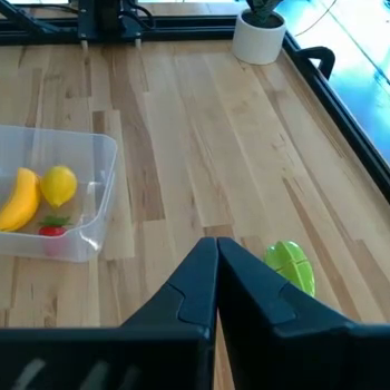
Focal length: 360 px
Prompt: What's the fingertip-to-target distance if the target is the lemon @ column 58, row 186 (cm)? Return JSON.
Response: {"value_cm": 36.9}

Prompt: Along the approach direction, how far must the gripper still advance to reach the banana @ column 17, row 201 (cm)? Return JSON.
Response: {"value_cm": 30.0}

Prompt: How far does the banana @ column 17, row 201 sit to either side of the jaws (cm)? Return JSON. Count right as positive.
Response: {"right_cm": -20.7}

